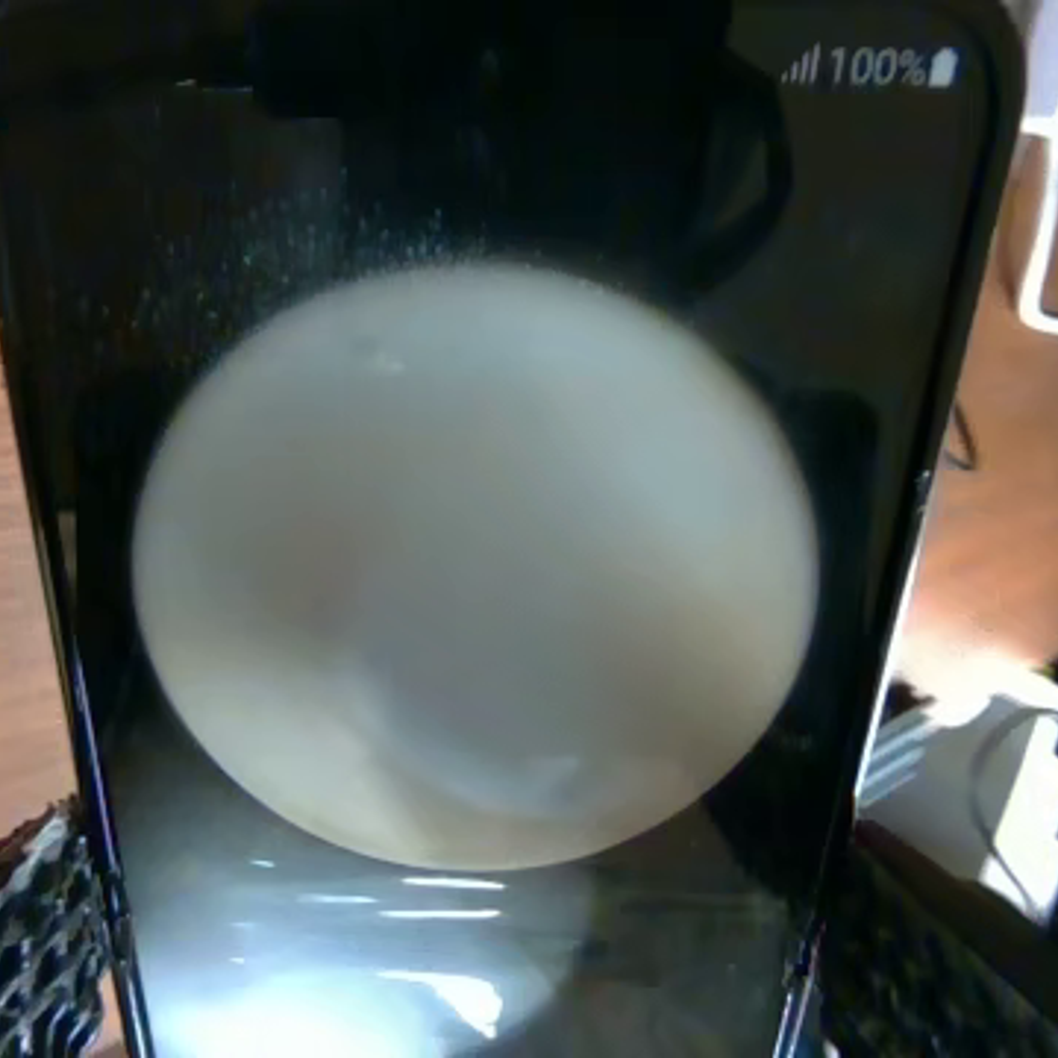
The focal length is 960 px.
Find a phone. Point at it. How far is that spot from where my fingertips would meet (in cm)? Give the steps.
Where the fingertips would meet: at (470, 868), depth: about 9.5 cm
Phone: at (480, 530), depth: about 8.0 cm
Forward = object depth - fingertip depth = 8.0 - 9.5 = -1.5 cm
Right of the fingertips: about 0.1 cm
Down from the fingertips: about -3.4 cm
Distance = sqrt(forward^2 + right^2 + down^2) = sqrt((-1.5)^2 + 0.1^2 + (-3.4)^2) = 3.7 cm
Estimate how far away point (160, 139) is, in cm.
6.9
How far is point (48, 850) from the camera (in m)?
0.083
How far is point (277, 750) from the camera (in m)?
0.087
